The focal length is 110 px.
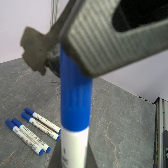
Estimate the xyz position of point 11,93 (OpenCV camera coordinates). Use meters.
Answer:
(-0.271, 0.032, 0.388)

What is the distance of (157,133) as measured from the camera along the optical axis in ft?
1.42

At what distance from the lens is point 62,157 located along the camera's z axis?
0.200 feet

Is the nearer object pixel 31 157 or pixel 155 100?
pixel 31 157

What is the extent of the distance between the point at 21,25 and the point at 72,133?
0.69 m

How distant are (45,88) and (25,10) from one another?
0.42m

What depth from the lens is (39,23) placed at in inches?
25.66

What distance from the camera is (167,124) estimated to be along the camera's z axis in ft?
1.58

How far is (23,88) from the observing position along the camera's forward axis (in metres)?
0.42

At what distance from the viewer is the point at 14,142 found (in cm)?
26.9

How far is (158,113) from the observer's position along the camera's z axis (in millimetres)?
527

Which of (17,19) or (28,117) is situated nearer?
(28,117)

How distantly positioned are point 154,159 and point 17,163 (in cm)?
36.7

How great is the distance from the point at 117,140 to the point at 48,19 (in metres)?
0.73

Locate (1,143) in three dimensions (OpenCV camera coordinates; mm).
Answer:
(-206, 139, 259)

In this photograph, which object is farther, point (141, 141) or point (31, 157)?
point (141, 141)

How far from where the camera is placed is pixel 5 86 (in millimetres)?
407
